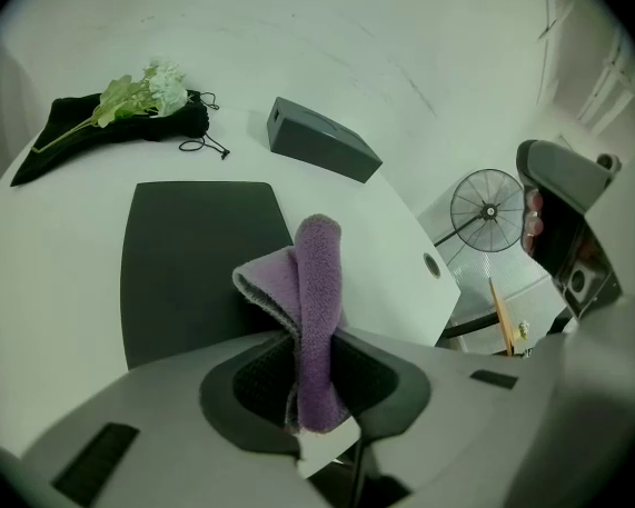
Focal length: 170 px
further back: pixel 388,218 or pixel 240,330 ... Pixel 388,218.
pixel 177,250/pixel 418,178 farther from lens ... Pixel 418,178.
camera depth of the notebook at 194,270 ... 0.11 m.
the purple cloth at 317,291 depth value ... 0.10 m.
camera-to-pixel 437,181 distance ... 1.09 m.
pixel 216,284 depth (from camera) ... 0.11 m.
